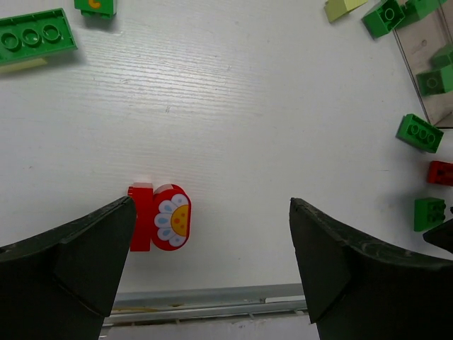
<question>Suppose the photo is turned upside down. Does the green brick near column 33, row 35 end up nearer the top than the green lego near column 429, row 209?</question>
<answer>No.</answer>
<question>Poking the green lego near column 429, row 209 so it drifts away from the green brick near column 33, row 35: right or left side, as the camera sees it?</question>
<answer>Left.</answer>
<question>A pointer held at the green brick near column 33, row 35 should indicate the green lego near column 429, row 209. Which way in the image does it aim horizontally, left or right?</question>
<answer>Right.</answer>
